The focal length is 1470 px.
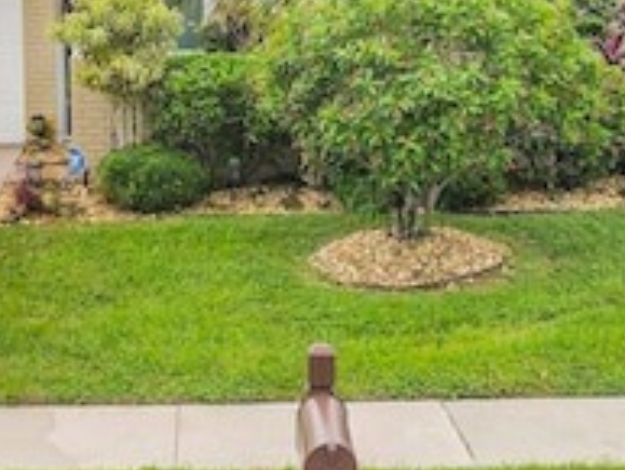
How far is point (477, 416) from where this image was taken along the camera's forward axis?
7.53m

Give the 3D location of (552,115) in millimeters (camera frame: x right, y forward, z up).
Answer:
(1706, 10537, 861)

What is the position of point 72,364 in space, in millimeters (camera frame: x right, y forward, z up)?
(-1350, 8263, -725)

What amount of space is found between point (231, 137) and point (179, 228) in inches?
61.1

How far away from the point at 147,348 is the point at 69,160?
18.0 feet

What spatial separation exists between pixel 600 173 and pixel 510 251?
2.61 meters

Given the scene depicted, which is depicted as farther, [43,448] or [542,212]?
[542,212]

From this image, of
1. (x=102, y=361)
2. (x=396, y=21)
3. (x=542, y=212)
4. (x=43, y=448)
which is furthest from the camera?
(x=542, y=212)

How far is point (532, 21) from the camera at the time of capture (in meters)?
10.3

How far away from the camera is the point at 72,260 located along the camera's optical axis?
34.5 feet

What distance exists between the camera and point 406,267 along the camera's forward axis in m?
10.2

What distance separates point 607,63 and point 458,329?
370cm

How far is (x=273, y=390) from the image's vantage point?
309 inches

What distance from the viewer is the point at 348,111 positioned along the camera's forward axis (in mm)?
9991

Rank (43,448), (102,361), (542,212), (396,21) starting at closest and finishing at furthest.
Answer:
(43,448) < (102,361) < (396,21) < (542,212)

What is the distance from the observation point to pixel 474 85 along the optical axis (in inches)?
389

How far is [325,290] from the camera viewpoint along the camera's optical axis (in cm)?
983

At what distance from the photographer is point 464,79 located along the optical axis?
386 inches

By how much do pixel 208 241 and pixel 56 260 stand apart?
1.20 meters

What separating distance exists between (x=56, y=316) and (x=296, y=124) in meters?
2.43

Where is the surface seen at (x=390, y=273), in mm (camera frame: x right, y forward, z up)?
(526, 10114, -260)

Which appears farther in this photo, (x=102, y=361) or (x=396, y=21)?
(x=396, y=21)
